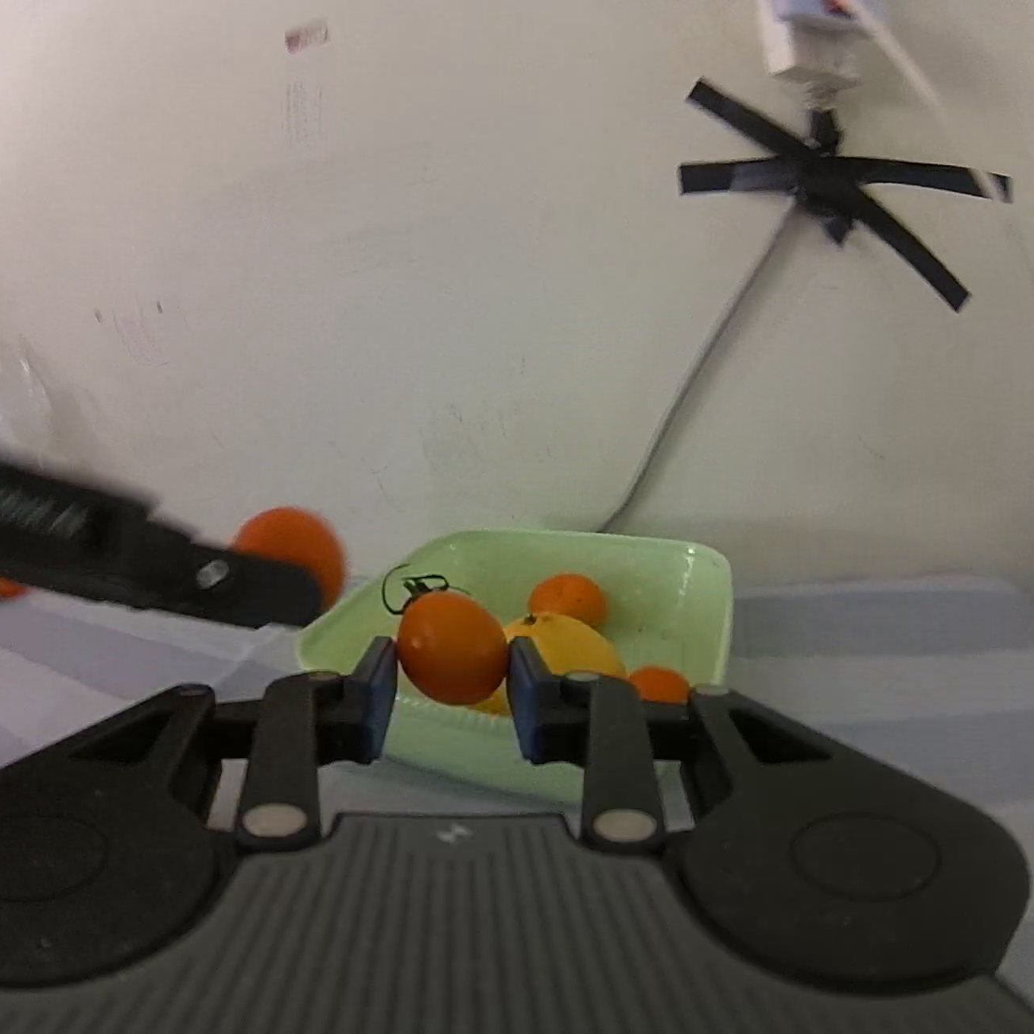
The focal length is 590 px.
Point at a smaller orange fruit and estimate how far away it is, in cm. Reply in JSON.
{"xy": [566, 594], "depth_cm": 30.2}
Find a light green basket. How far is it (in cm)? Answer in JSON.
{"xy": [668, 590], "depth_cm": 30.1}
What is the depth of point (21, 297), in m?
0.436
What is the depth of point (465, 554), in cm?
34.7
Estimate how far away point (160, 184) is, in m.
0.357
